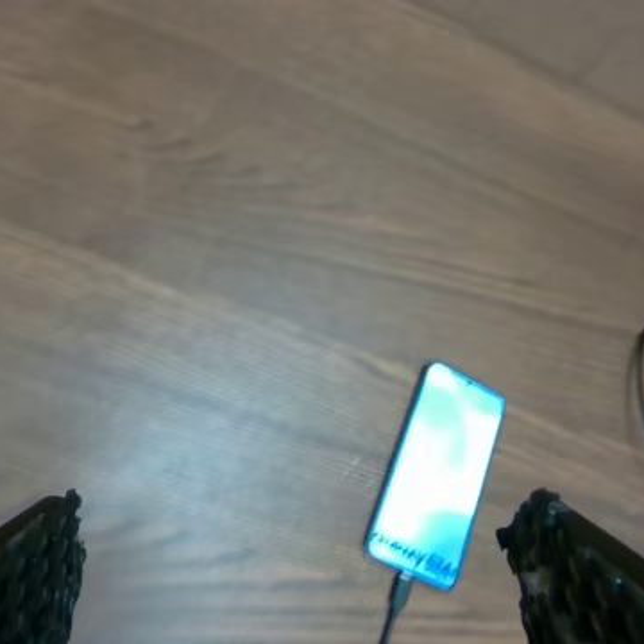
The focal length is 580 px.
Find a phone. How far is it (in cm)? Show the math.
Pixel: (423, 521)
Edge pixels: (407, 572), (471, 380)
Size in pixels = √((471 - 407)² + (572 - 380)²) = 202 px
Real size ≈ 15.5 cm
Distance = focal length × real size / size in pixels = 580 × 15.5 / 202 = 44.5 cm
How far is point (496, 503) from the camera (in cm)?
45.8
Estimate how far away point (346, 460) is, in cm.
43.0
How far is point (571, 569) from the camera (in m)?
0.075
